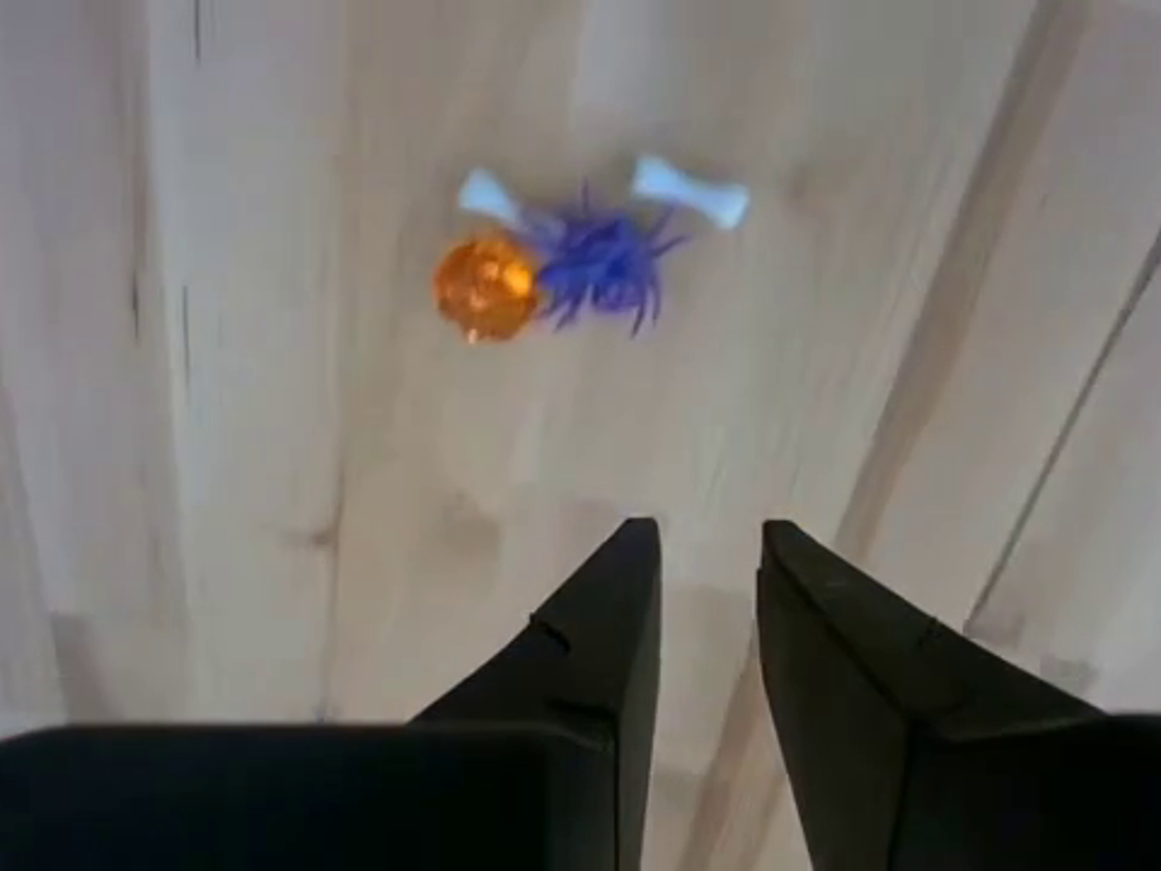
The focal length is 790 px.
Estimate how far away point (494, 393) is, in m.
0.195
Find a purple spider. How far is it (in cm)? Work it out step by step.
Pixel: (591, 243)
Endpoints: (525, 243), (660, 281)
Apparent size = √((660 - 525)² + (281 - 243)²) = 140 px
Physical size ≈ 3.1 cm
Distance from the camera = focal length × physical size / apparent size = 790 × 3.1 / 140 = 17.5 cm
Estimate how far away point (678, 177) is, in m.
0.169
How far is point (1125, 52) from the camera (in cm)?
15.3
